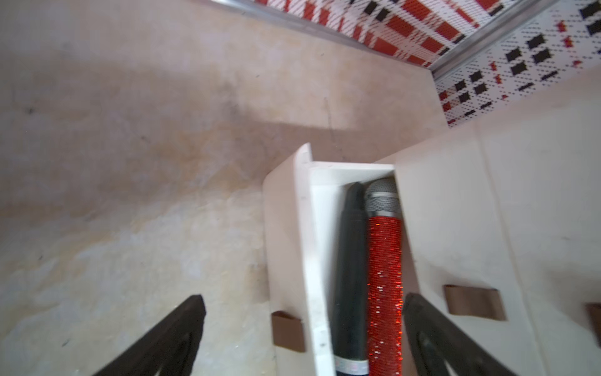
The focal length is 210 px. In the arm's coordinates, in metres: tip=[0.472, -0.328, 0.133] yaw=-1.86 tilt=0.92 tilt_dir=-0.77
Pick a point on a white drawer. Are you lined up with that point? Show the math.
White drawer: at (309, 248)
Spot straight below the gripper: (235, 281)
Offset right in the image ≈ 0.032 m
Offset up in the image ≈ 0.025 m
Image right, in the arm's axes = (cos(yaw), sin(yaw)) = (cos(-1.86), sin(-1.86)) = (-0.285, -0.958)
Image up, in the arm's axes = (-sin(yaw), cos(yaw)) = (0.958, -0.285)
Move = offset right * image right + offset up * image up = 0.032 * (-0.285, -0.958) + 0.025 * (0.958, -0.285) = (0.015, -0.038) m
Target = tip + move = (0.472, -0.328) + (0.015, -0.038) = (0.487, -0.366) m
Distance to move = sqrt(0.015^2 + (-0.038)^2) = 0.041 m
Lined up (within 0.02 m)? 0.041 >= 0.02, so no
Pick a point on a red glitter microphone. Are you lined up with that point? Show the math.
Red glitter microphone: at (385, 276)
Spot straight below the gripper: (235, 281)
Offset right in the image ≈ 0.147 m
Offset up in the image ≈ 0.000 m
Image right, in the arm's axes = (cos(yaw), sin(yaw)) = (cos(-1.86), sin(-1.86)) = (-0.285, -0.958)
Image up, in the arm's axes = (-sin(yaw), cos(yaw)) = (0.958, -0.285)
Move = offset right * image right + offset up * image up = 0.147 * (-0.285, -0.958) + 0.000 * (0.958, -0.285) = (-0.042, -0.141) m
Target = tip + move = (0.472, -0.328) + (-0.042, -0.141) = (0.430, -0.469) m
Distance to move = sqrt((-0.042)^2 + (-0.141)^2) = 0.147 m
Lined up (within 0.02 m)? 0.147 >= 0.02, so no
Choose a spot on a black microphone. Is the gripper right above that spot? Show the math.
Black microphone: at (349, 260)
Spot straight below the gripper: (235, 281)
Offset right in the image ≈ 0.110 m
Offset up in the image ≈ 0.016 m
Image right, in the arm's axes = (cos(yaw), sin(yaw)) = (cos(-1.86), sin(-1.86)) = (-0.285, -0.958)
Image up, in the arm's axes = (-sin(yaw), cos(yaw)) = (0.958, -0.285)
Move = offset right * image right + offset up * image up = 0.110 * (-0.285, -0.958) + 0.016 * (0.958, -0.285) = (-0.016, -0.110) m
Target = tip + move = (0.472, -0.328) + (-0.016, -0.110) = (0.456, -0.438) m
Distance to move = sqrt((-0.016)^2 + (-0.110)^2) = 0.111 m
Lined up (within 0.02 m)? 0.111 >= 0.02, so no
